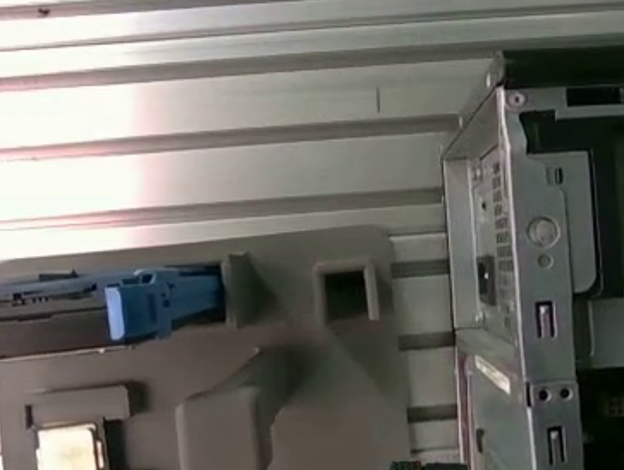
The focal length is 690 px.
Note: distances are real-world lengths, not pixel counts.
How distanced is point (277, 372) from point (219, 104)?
15.2cm

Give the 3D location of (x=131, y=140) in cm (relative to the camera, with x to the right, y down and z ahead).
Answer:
(-10.0, -5.3, 39.2)

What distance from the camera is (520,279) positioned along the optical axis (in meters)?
0.203

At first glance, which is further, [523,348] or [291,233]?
[291,233]

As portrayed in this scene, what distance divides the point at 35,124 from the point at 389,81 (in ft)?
0.655

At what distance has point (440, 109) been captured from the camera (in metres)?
0.378

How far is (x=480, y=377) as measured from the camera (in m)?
0.285

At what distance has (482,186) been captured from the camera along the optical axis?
13.23 inches

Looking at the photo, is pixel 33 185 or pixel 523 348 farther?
pixel 33 185

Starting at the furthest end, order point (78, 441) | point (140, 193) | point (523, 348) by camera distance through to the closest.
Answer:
point (140, 193) → point (78, 441) → point (523, 348)

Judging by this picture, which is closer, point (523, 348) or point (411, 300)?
point (523, 348)

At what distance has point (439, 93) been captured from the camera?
378mm

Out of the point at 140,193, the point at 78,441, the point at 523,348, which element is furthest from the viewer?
the point at 140,193

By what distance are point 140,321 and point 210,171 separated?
17.4 cm

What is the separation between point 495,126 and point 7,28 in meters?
0.288

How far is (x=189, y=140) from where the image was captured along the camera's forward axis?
38.9cm

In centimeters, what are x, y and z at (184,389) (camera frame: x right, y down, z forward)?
(-6.7, 8.3, 37.5)

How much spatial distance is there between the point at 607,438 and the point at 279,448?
0.174 metres

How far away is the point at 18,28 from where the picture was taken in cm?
40.1

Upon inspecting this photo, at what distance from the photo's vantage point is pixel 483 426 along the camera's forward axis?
0.283 metres

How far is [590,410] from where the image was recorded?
1.125 ft

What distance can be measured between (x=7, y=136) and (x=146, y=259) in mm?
105

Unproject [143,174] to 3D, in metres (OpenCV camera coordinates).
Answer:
(-0.093, -0.034, 0.391)
